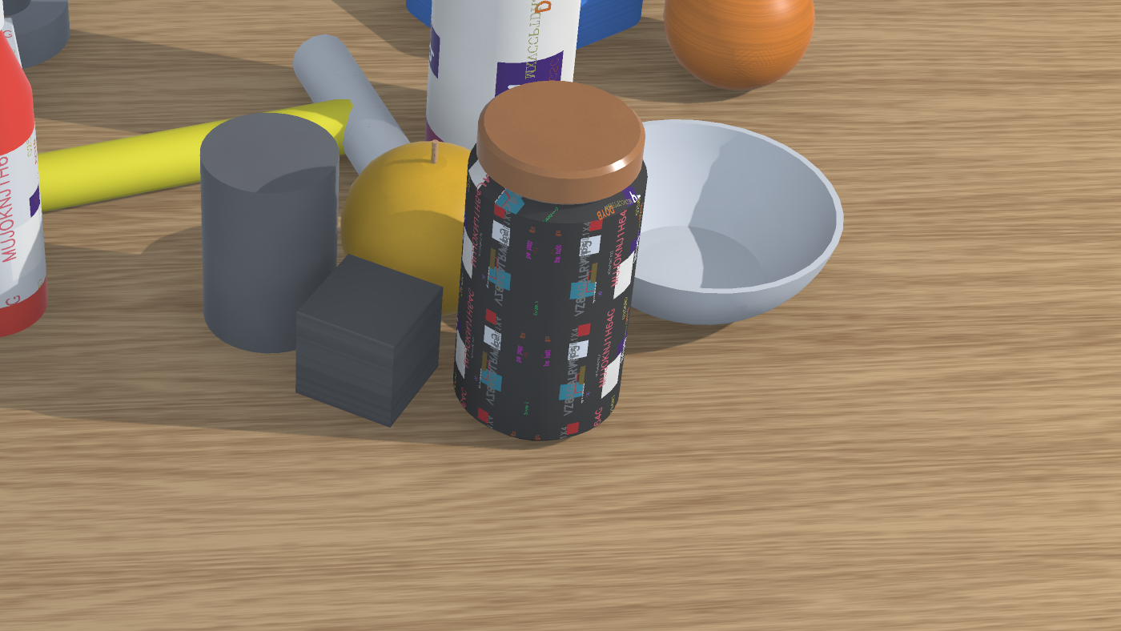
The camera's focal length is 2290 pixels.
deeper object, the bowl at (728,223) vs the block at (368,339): bowl
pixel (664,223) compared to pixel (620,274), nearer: pixel (620,274)
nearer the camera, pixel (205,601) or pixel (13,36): pixel (205,601)
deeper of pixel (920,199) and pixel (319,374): pixel (920,199)
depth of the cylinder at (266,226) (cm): 88.9
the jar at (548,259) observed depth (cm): 83.8
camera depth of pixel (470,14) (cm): 97.9
